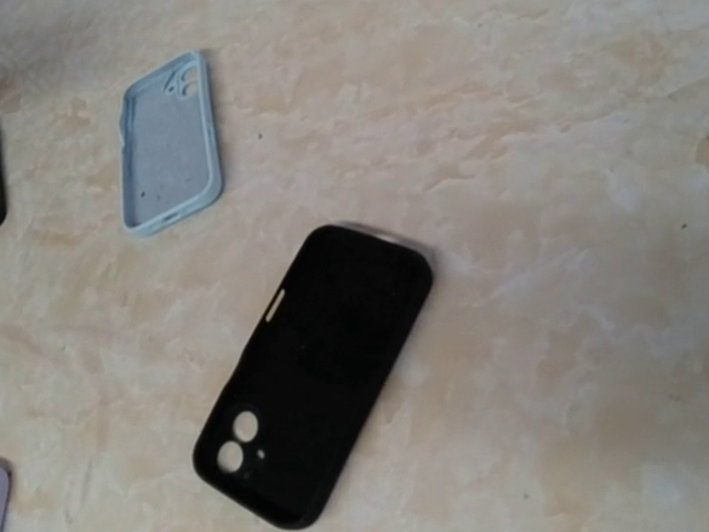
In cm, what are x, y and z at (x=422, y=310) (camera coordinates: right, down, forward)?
(3.4, 2.2, 30.8)

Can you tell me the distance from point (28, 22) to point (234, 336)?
520 millimetres

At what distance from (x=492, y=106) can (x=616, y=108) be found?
0.230ft

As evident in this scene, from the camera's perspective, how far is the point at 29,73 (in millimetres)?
567

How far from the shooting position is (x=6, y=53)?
0.61 metres

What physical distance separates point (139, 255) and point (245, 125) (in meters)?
0.11

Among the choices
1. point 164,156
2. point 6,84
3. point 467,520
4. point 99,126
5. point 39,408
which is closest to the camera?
point 467,520

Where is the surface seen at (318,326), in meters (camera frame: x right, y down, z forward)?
(-0.019, 0.031, 0.318)

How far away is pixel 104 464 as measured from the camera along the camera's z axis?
0.34 metres

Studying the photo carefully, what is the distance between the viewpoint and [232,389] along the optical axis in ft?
1.05

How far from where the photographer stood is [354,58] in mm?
404

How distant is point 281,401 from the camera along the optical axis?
30.8 centimetres

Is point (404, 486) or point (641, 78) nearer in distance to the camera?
point (404, 486)

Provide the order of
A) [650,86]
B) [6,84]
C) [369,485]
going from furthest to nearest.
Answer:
1. [6,84]
2. [650,86]
3. [369,485]

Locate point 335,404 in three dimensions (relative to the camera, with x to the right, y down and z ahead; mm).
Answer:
(-9, 67, 296)

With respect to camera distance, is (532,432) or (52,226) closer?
(532,432)

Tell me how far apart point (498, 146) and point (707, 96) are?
0.12 meters

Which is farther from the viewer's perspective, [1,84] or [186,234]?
[1,84]

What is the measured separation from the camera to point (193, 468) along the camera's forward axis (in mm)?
302

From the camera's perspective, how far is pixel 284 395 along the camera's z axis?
1.013ft

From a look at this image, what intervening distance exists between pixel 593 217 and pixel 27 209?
42.3 cm

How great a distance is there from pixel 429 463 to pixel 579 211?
0.14 m

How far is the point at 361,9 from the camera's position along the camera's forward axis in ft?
1.39
